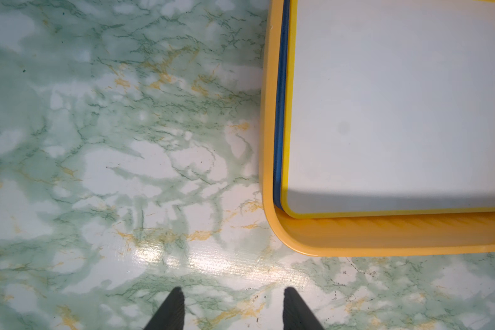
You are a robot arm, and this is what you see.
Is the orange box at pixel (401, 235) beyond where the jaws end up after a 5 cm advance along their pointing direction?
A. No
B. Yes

B. Yes

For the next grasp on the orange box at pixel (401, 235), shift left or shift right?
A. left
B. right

B. right

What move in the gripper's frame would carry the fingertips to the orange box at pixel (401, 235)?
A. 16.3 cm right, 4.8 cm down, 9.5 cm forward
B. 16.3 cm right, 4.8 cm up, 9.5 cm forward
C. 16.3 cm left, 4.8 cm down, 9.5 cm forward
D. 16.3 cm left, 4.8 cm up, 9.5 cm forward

A. 16.3 cm right, 4.8 cm down, 9.5 cm forward

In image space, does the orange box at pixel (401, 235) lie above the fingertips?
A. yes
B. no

A. yes

